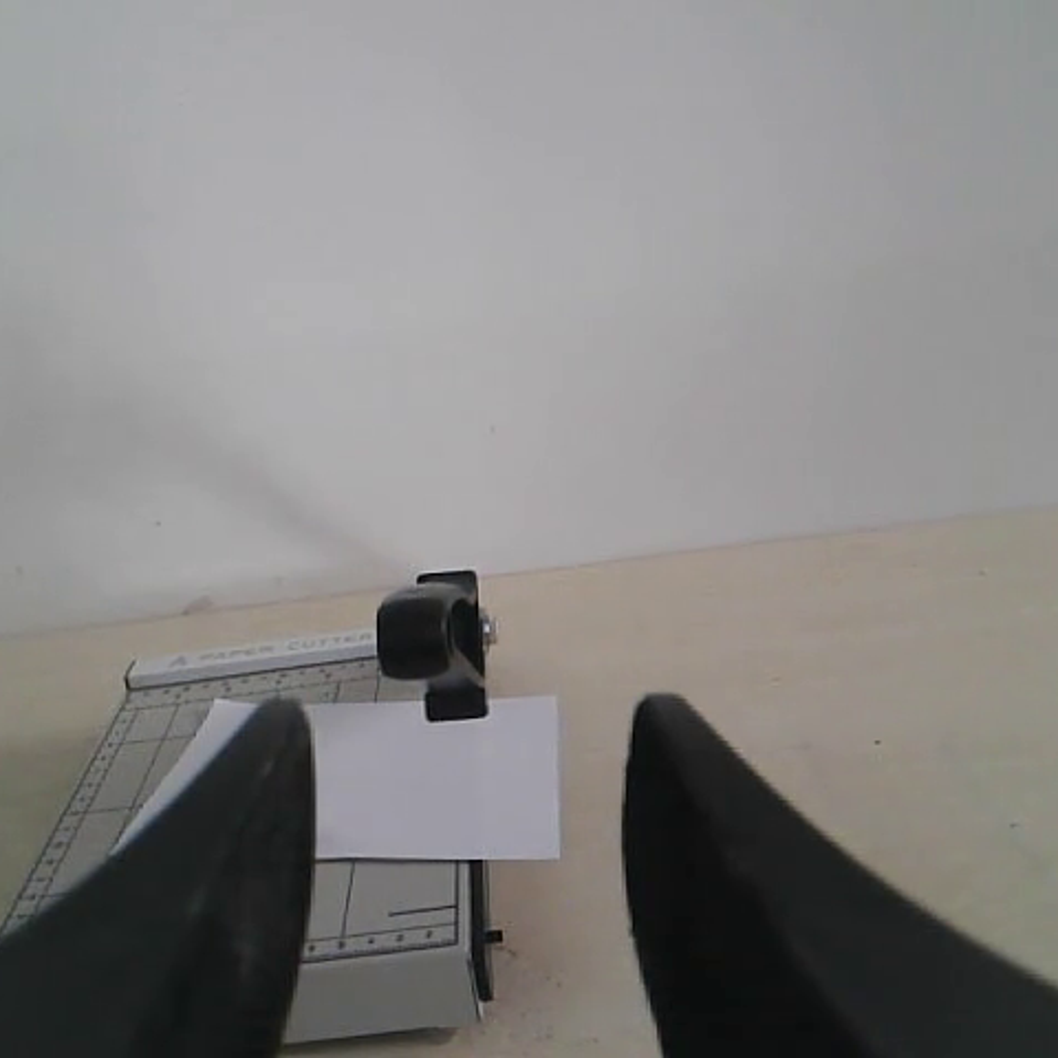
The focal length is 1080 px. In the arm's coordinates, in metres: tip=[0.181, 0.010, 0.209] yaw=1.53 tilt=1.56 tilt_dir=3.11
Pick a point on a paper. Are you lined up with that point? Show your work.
Paper: at (424, 783)
Spot straight below the gripper: below the picture
Offset right in the picture ≈ -0.047 m
Offset up in the picture ≈ 0.279 m
Picture right, in the arm's axes = (cos(yaw), sin(yaw)) = (cos(1.53), sin(1.53)) = (0.041, 0.999)
Picture up, in the arm's axes = (-sin(yaw), cos(yaw)) = (-0.999, 0.041)
Move = offset right * picture right + offset up * picture up = -0.047 * (0.041, 0.999) + 0.279 * (-0.999, 0.041) = (-0.281, -0.036) m
Goal = tip + move = (0.181, 0.010) + (-0.281, -0.036) = (-0.100, -0.026) m
Length of the move = sqrt((-0.281)^2 + (-0.036)^2) = 0.283 m
Lined up (within 0.02 m)? 0.283 >= 0.02, so no
